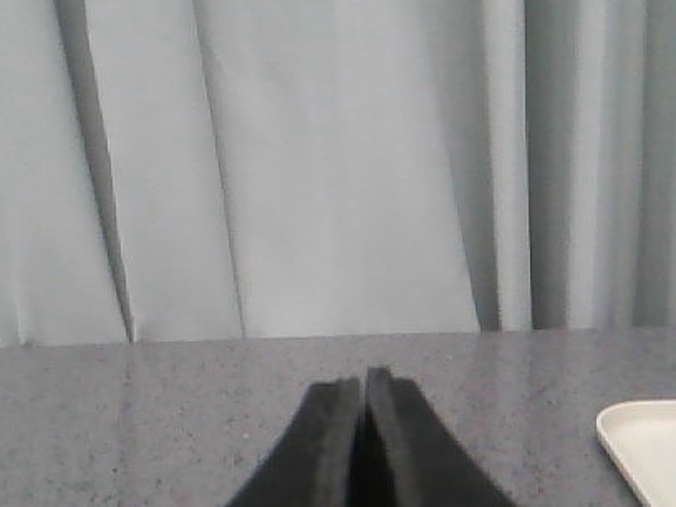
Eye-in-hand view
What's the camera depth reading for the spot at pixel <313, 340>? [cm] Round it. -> 64
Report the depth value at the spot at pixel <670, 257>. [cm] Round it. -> 66
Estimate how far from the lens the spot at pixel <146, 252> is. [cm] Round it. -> 63
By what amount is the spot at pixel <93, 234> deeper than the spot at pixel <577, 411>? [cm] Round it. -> 14
